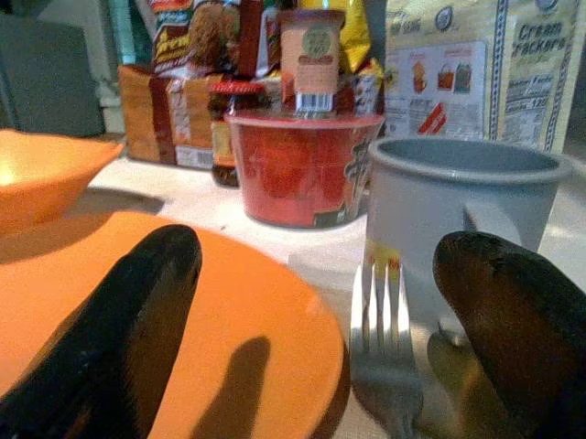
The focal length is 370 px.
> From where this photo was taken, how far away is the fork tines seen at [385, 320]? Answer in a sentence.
In camera coordinates, the fork tines seen at [385, 320] has a depth of 150 millimeters.
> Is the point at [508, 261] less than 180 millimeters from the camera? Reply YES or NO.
YES.
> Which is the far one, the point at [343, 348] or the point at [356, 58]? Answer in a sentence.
Of the point at [343, 348] and the point at [356, 58], the one farther from the camera is the point at [356, 58].
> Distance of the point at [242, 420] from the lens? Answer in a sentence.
In this image, the depth of the point at [242, 420] is roughly 110 millimeters.
